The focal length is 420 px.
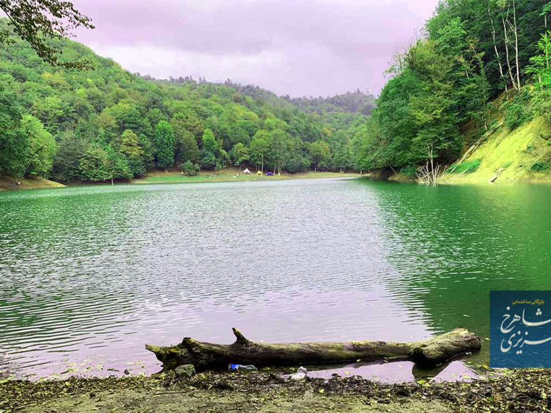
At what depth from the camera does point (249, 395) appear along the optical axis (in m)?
5.39

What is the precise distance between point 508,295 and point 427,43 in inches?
2396

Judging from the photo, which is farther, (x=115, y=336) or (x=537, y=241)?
(x=537, y=241)

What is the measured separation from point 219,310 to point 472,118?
60731 mm

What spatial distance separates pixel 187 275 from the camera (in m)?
12.8

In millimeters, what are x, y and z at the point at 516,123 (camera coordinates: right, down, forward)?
(28926, -9911, 49386)

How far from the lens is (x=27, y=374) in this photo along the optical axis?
6.64 metres

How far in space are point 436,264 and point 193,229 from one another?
13.6m

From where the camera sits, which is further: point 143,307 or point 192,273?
point 192,273

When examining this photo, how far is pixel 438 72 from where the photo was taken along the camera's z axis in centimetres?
5877

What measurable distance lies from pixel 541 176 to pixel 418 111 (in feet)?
70.3

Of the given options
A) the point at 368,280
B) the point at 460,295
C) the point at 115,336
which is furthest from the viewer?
the point at 368,280

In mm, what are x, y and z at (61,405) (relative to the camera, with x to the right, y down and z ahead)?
(-2619, 2441, 5158)

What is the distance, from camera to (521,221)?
762 inches

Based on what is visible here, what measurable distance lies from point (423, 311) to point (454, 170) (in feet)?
170

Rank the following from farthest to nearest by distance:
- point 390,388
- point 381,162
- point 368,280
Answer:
point 381,162 > point 368,280 > point 390,388

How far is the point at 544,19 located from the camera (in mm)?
53002

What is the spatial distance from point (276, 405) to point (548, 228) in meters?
17.0

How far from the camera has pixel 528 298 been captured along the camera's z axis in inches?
368

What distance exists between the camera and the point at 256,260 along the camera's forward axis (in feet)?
47.9

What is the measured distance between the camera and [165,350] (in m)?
6.67

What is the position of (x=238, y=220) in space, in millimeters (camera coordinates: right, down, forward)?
(-2320, 884, 26015)

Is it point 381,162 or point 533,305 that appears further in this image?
point 381,162
